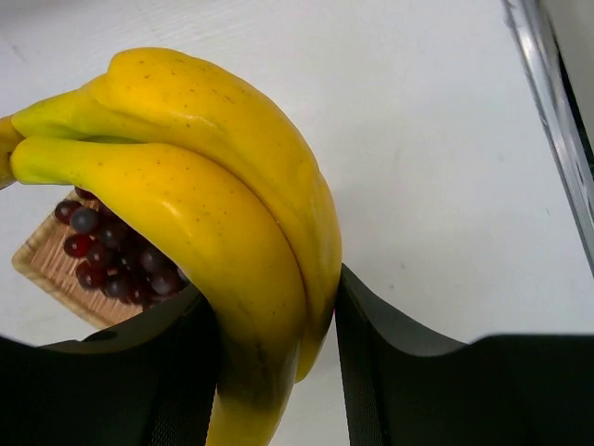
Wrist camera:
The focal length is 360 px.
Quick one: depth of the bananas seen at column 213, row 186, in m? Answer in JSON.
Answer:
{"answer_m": 0.098}
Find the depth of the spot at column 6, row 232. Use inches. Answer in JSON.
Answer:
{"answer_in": 13.4}
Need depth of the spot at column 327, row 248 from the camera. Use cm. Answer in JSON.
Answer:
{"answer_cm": 11.9}
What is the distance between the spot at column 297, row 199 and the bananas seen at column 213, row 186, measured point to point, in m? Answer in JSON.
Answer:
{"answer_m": 0.025}
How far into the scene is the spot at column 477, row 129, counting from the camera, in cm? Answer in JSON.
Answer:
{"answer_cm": 34.0}
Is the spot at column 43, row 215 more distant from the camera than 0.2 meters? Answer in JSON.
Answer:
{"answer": true}
